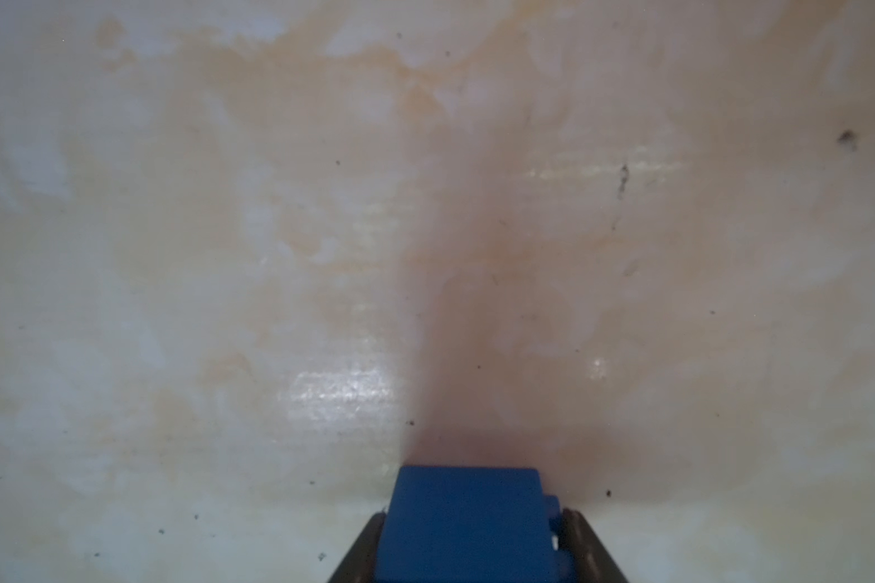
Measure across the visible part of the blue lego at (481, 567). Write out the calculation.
True span ≈ 4.1 cm
Edge pixels: (375, 567), (571, 567)
Span in the image = 571 − 375 = 196 px
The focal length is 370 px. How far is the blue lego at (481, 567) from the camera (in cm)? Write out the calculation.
Distance from the camera = focal length × true span / span in the image = 370 × 4.1 / 196 = 7.7 cm
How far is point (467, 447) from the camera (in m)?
0.102
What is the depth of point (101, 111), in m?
0.080
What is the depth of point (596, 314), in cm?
9.0
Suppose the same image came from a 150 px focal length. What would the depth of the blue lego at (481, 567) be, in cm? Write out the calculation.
Distance from the camera = focal length × true span / span in the image = 150 × 4.1 / 196 = 3.1 cm
